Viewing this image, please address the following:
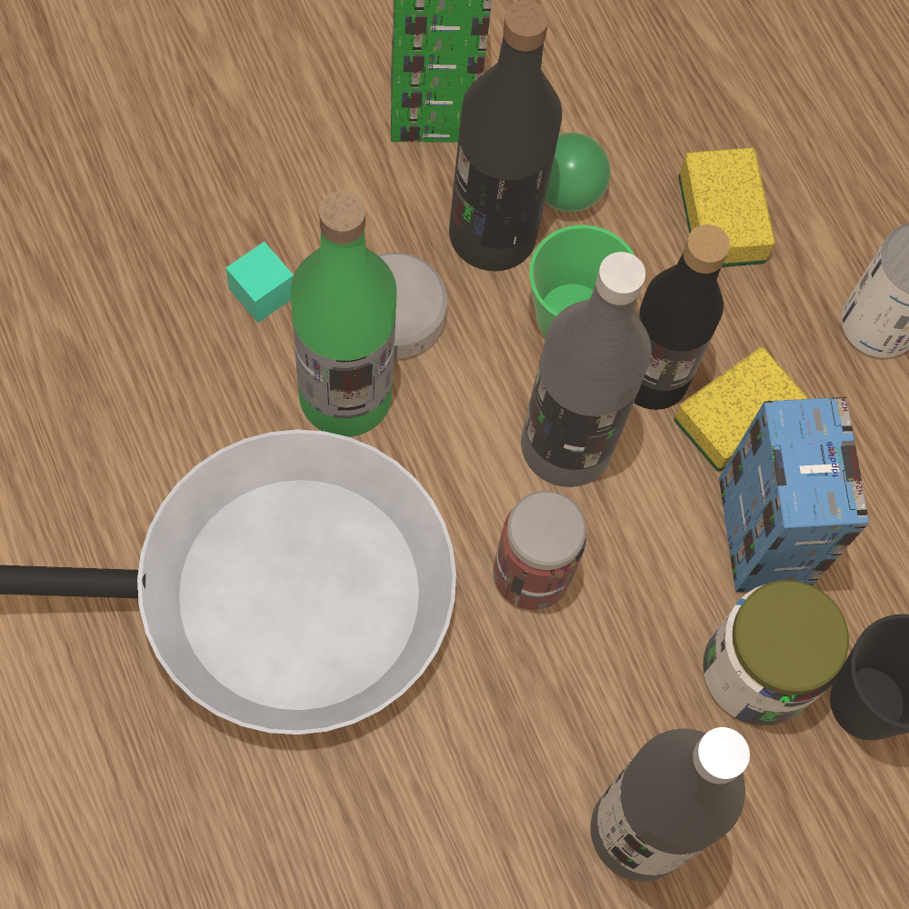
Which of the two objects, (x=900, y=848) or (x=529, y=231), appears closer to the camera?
(x=900, y=848)

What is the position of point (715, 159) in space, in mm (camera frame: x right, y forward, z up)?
(223, 1402, 252)

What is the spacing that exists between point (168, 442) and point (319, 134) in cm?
31.3

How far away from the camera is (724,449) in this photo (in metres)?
1.311

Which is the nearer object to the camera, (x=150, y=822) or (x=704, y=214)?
(x=150, y=822)

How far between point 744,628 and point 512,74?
429 millimetres

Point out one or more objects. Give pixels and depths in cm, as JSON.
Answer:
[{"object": "jar", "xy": [539, 550], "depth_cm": 118.3}, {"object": "bottle", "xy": [671, 802], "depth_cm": 101.9}]

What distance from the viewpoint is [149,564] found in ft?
4.083

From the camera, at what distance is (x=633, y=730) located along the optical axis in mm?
1258

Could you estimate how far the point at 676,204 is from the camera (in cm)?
142.7

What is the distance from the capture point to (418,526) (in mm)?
1283

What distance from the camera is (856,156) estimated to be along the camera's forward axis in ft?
4.774

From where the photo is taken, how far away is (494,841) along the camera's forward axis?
122.2 centimetres

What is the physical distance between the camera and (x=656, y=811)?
1033 millimetres

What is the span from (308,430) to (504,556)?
0.191m

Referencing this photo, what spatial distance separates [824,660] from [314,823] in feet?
1.289

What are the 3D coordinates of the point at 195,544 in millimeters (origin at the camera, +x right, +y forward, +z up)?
(-203, 1288, -70)

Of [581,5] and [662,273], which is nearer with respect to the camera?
[662,273]
